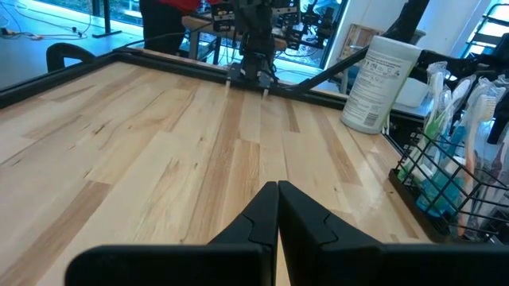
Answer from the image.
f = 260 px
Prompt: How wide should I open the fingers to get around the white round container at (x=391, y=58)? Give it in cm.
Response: ~10.0 cm.

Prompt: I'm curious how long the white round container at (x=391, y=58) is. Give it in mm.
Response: ~209 mm.

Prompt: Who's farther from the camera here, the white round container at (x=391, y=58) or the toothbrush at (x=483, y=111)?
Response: The white round container.

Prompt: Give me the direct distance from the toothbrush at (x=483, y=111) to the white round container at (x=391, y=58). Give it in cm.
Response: ~29.6 cm.

